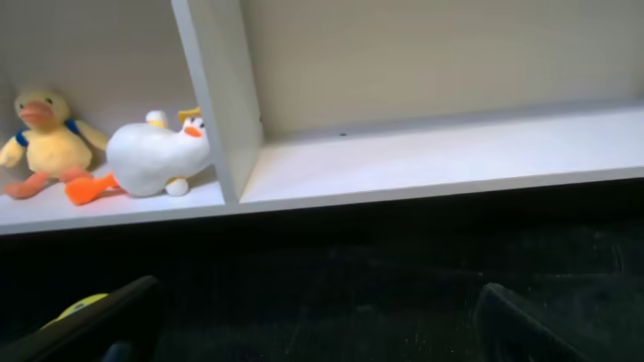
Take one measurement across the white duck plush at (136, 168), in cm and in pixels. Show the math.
Physical span ~ 7.4 cm
Edge pixels: (133, 124), (139, 195)
Span in the image = sqrt((139 - 133)**2 + (195 - 124)**2) = 71 px
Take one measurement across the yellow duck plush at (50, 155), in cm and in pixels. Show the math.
Physical span ~ 11.2 cm
Edge pixels: (40, 190), (66, 103)
Span in the image = sqrt((66 - 40)**2 + (190 - 103)**2) = 91 px
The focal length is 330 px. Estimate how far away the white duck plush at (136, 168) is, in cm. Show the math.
Distance from the camera = focal length * physical span / span in the image = 330 * 7.4 / 71 = 34.4 cm
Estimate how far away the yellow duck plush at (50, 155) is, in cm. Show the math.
Distance from the camera = focal length * physical span / span in the image = 330 * 11.2 / 91 = 40.6 cm
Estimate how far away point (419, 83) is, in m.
0.452
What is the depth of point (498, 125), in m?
0.424
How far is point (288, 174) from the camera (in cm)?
36.2
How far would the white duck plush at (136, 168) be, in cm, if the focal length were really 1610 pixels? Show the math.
Distance from the camera = focal length * physical span / span in the image = 1610 * 7.4 / 71 = 167.8 cm
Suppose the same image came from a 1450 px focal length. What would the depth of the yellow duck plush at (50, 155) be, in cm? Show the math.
Distance from the camera = focal length * physical span / span in the image = 1450 * 11.2 / 91 = 178.5 cm
